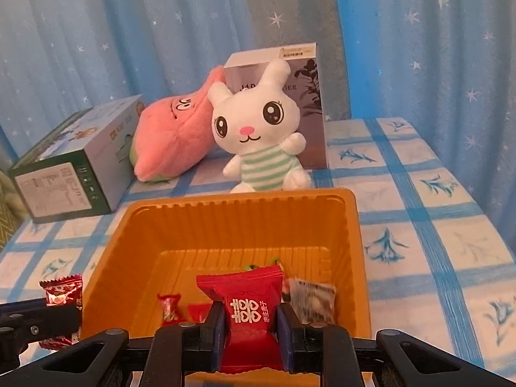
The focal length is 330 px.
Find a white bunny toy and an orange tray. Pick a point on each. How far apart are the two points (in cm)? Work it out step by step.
White bunny toy: at (255, 122), depth ≈ 40.1 cm
Orange tray: at (164, 242), depth ≈ 42.1 cm
Difference across the image ≈ 19.2 cm
Depth difference = 42.1 - 40.1 = 2.0 cm
Distance = √(difference across the image² + depth difference²) = √(19.2² + 2.0²) = 19.3 cm
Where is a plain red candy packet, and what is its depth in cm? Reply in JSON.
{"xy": [250, 295], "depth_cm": 14.3}
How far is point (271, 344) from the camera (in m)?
0.128
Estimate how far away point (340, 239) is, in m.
0.330
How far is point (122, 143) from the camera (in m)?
0.568
